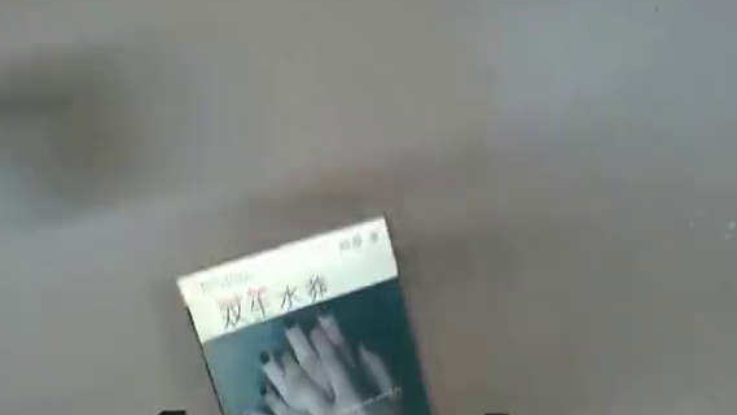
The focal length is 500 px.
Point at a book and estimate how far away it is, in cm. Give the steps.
Location: (301, 322)
Edge pixels: (221, 404), (413, 338)
Size in pixels = √((413 - 221)² + (404 - 338)²) = 203 px
True size ≈ 16.4 cm
Distance = focal length · true size / size in pixels = 500 · 16.4 / 203 = 40.4 cm
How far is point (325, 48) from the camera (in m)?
0.39
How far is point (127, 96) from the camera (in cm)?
36.8
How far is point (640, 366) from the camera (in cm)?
49.8
